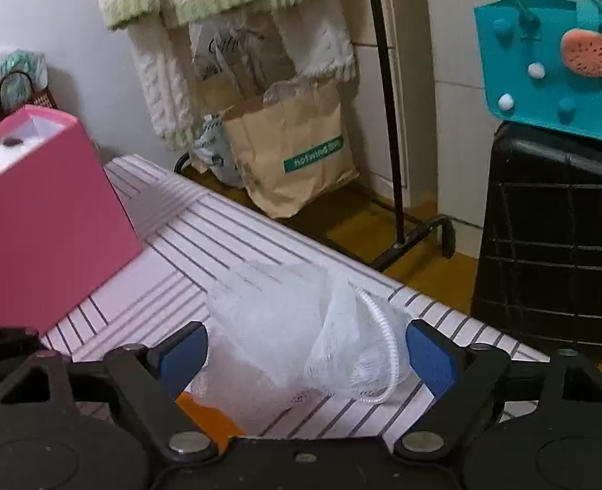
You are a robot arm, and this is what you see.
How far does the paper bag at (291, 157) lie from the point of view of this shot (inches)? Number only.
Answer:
40.1
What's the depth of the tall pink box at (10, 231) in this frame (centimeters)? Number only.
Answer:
19.3
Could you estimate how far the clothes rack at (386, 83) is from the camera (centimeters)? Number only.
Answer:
64.9
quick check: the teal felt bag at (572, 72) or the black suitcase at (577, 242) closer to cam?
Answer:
teal felt bag
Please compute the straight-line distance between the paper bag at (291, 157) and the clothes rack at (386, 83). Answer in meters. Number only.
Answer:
0.415
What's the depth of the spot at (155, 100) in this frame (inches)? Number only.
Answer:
33.5
